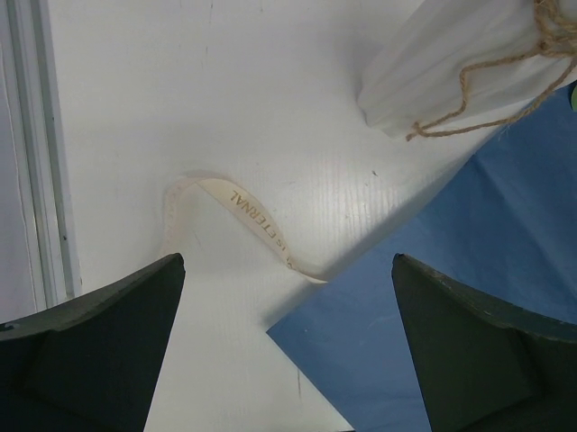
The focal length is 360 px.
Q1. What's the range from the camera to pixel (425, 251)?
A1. 355 millimeters

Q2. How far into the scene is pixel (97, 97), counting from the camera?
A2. 323 millimeters

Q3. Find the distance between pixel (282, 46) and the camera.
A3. 327 millimeters

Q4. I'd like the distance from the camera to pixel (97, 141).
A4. 327 millimeters

